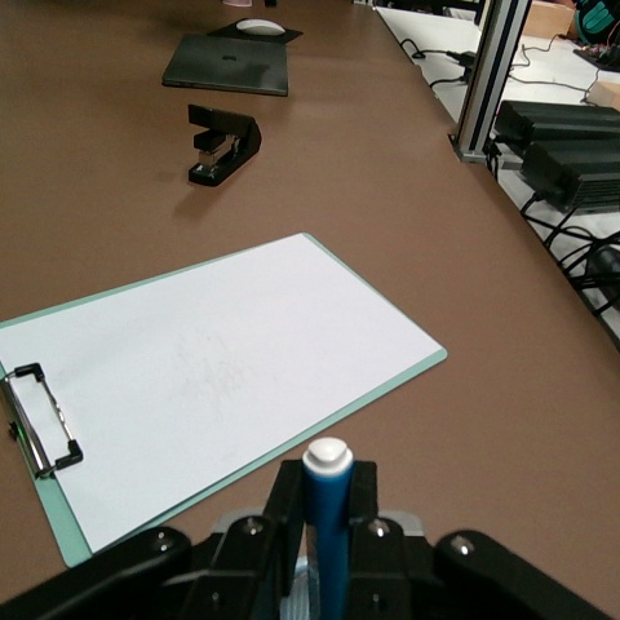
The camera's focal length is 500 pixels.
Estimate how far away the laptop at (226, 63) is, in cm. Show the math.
Actual span ≈ 21.0 cm
Edge pixels: (173, 59), (286, 69)
Apparent span = √((286 − 173)² + (69 − 59)²) = 113 px
Distance = focal length × actual span / apparent span = 500 × 21.0 / 113 = 92.9 cm
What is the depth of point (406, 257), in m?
0.551
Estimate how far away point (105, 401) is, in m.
0.350
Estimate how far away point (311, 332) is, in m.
0.435
